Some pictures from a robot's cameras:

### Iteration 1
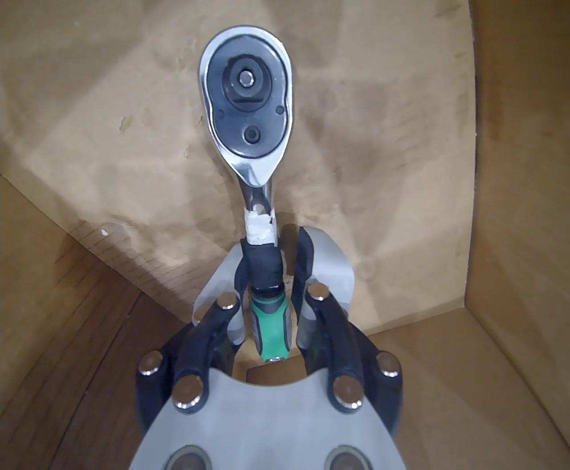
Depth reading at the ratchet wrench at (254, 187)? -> 0.083 m
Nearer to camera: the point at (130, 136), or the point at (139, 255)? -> The point at (130, 136)

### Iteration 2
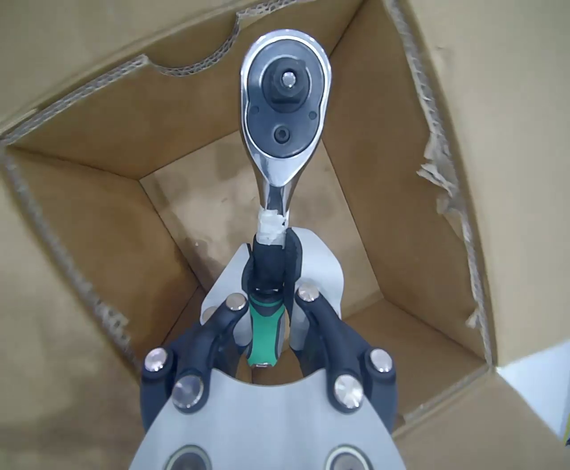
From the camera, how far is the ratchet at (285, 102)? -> 0.079 m

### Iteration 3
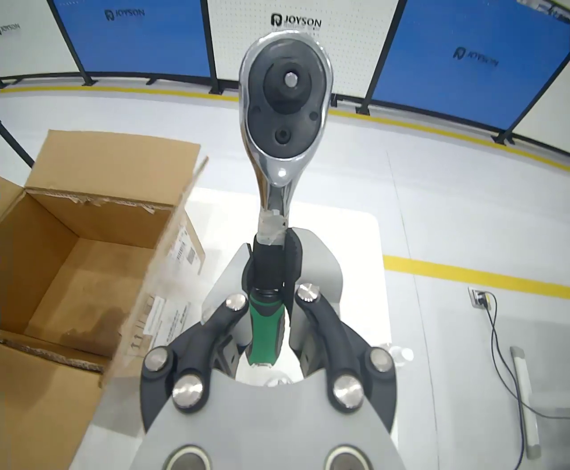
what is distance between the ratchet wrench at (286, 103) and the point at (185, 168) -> 0.315 m
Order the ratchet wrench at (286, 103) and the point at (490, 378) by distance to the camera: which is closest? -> The ratchet wrench at (286, 103)

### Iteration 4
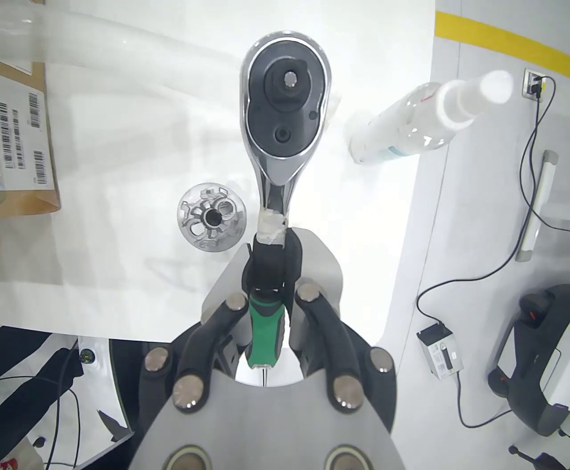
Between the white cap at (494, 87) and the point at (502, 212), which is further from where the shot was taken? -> The point at (502, 212)
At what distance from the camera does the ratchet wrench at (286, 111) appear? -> 0.080 m
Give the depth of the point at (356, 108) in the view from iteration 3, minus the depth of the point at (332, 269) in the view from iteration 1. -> 2.001 m
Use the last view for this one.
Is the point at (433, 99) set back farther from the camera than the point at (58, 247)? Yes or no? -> No
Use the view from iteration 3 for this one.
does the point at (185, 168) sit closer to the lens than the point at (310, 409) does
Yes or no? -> No
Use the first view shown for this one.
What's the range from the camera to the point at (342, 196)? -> 0.113 m
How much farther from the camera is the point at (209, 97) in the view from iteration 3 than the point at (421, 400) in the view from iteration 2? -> 1.849 m
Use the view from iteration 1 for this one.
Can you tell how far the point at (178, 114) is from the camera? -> 0.087 m
